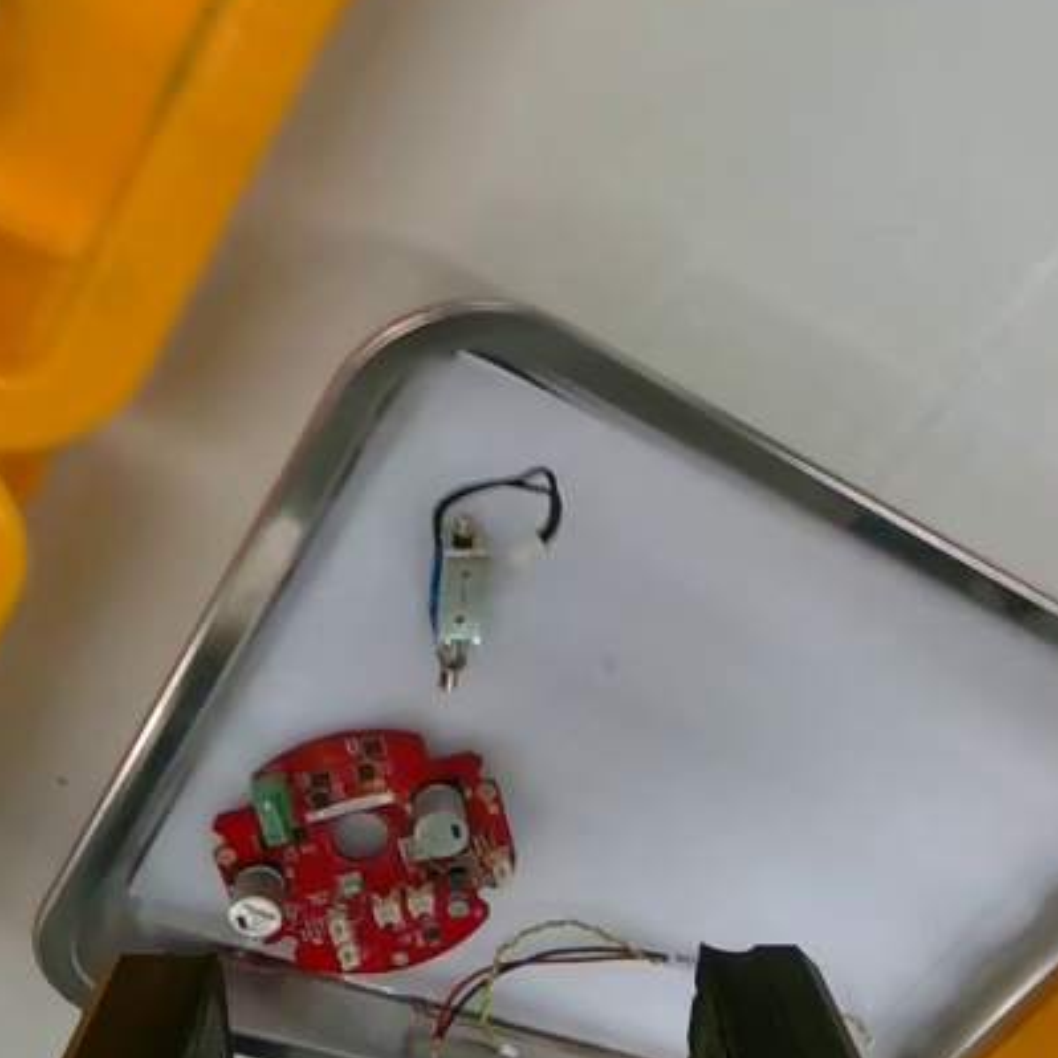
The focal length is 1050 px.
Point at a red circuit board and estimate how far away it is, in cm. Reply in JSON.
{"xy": [367, 849], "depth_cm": 33.3}
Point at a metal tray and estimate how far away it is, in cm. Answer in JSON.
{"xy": [88, 916], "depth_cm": 30.9}
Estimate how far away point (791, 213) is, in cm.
27.0
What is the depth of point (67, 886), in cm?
29.7
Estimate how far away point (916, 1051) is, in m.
0.41
